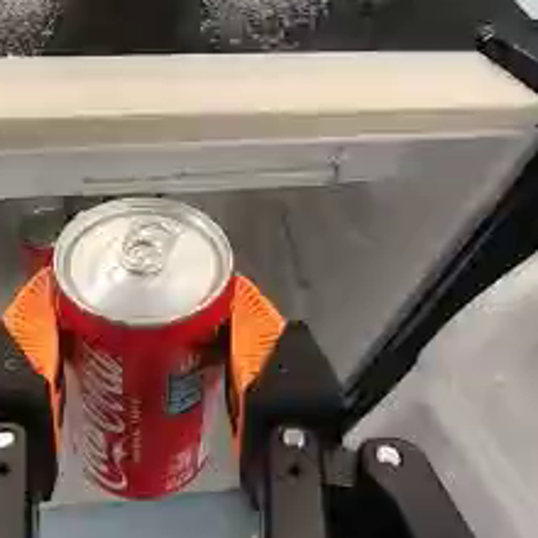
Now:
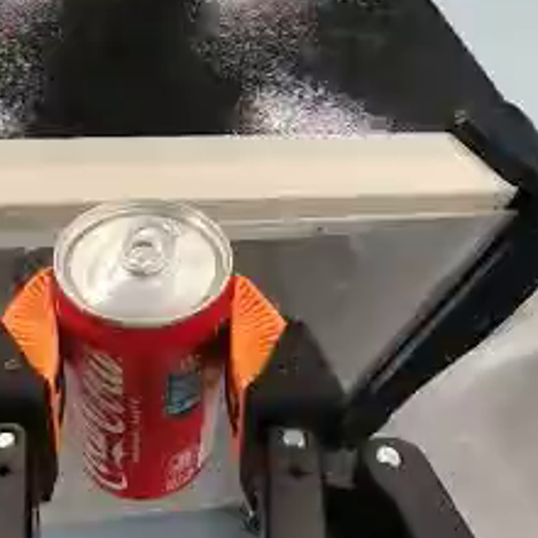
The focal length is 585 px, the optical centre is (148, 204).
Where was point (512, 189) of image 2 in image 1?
out of view
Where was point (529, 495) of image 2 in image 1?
out of view
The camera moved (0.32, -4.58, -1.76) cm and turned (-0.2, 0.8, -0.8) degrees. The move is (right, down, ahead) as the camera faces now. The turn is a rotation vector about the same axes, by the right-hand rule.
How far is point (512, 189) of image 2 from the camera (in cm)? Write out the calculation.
In image 1: out of view, so can't triangulate
Estimated depth ~ 34.6 cm
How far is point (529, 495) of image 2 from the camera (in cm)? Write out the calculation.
In image 1: out of view, so can't triangulate
Estimated depth ~ 36.4 cm
